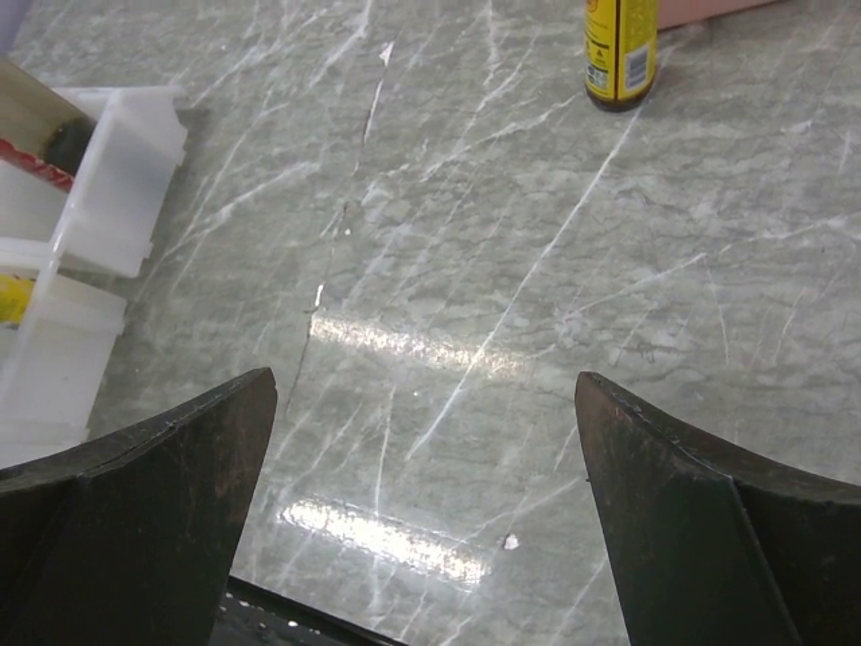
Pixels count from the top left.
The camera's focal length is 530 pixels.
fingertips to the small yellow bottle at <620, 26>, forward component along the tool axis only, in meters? 0.234
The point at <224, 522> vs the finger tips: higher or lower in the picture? Lower.
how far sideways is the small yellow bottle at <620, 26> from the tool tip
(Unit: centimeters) right 10.4
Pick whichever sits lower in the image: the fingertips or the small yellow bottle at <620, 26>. The fingertips.
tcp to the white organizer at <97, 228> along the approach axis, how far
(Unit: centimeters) 23.3
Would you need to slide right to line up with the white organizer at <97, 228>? No.
